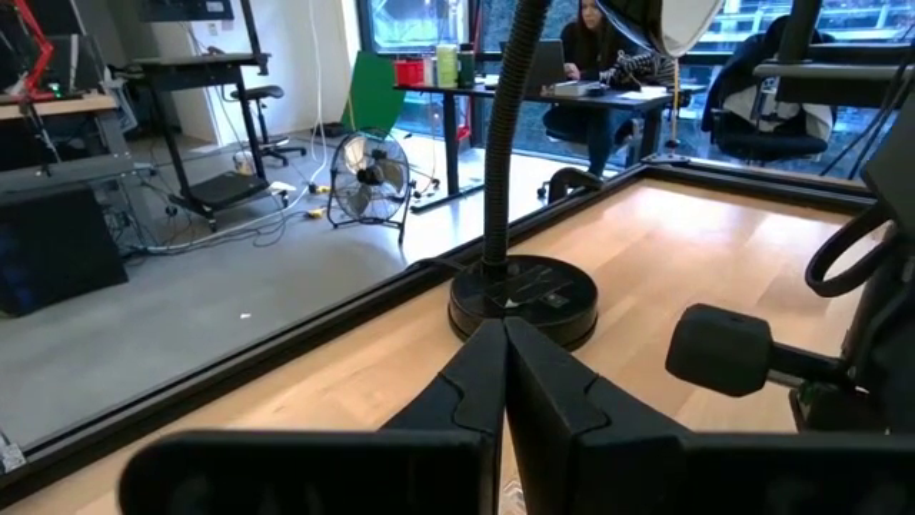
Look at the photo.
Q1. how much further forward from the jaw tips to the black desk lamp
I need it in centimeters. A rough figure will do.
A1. 26 cm.

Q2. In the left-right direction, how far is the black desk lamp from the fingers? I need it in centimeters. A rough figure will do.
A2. Right by 5 cm.

